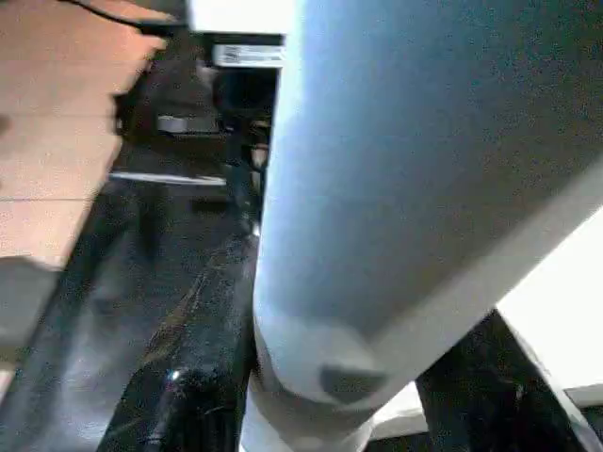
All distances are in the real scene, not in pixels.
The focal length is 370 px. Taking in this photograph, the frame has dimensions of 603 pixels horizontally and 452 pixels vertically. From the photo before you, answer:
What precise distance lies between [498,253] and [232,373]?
4.5 centimetres

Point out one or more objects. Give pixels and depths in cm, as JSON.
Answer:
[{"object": "leg", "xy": [405, 189], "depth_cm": 4.3}]

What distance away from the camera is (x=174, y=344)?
0.210 feet

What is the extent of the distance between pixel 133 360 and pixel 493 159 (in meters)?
0.21

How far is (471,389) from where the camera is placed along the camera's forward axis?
2.66 inches

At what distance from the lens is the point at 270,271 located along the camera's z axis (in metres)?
0.06

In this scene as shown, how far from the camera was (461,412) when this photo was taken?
7.1 centimetres

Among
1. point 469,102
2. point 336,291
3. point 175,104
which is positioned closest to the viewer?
point 469,102

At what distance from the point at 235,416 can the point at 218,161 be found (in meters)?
0.27

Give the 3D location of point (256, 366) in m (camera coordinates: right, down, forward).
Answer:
(-0.009, 0.030, 0.080)

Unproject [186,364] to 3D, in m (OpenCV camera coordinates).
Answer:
(-0.018, 0.023, 0.060)

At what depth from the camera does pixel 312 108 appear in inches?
1.64

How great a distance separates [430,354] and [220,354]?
3.9 cm

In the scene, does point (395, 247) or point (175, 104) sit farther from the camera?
point (175, 104)

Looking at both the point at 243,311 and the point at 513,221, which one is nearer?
the point at 513,221

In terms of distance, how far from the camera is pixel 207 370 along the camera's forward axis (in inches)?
2.38

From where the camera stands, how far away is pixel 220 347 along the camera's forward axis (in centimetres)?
6.5

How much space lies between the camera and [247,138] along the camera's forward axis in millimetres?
218
